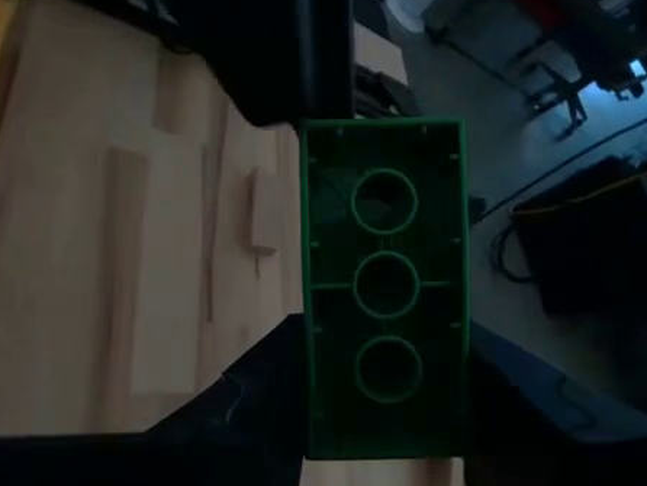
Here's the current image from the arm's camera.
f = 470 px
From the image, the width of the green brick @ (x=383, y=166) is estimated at 3.1 centimetres.
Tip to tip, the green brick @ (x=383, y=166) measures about 6.6 centimetres.
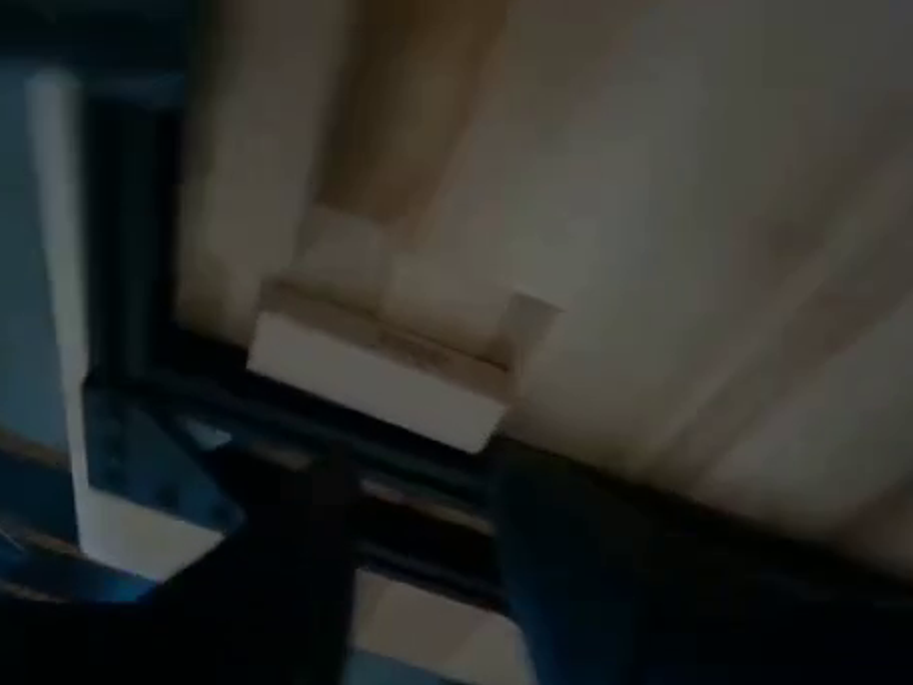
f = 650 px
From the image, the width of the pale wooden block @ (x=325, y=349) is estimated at 2.6 centimetres.
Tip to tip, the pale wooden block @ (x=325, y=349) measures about 7.4 centimetres.
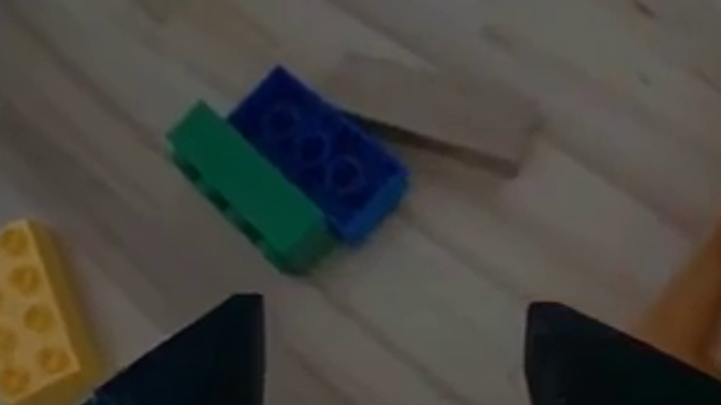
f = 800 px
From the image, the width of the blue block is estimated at 3.0 centimetres.
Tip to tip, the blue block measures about 6.7 centimetres.
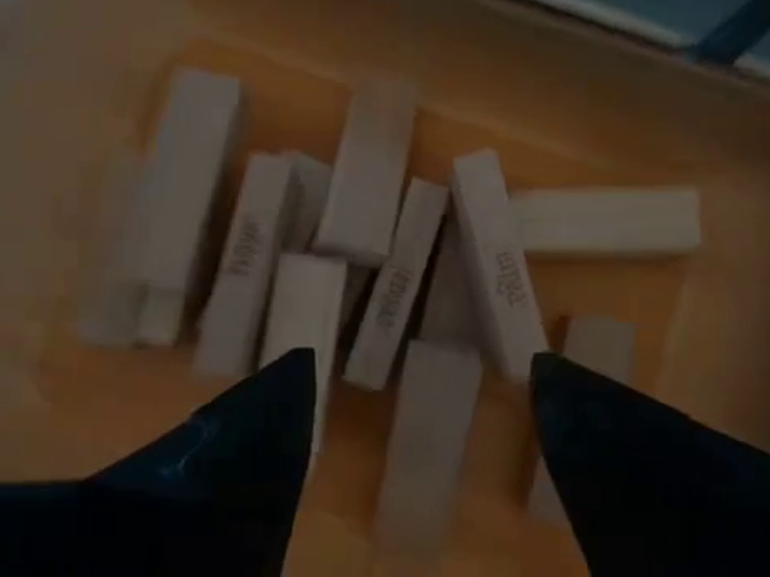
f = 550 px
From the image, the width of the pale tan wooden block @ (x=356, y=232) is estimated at 2.4 centimetres.
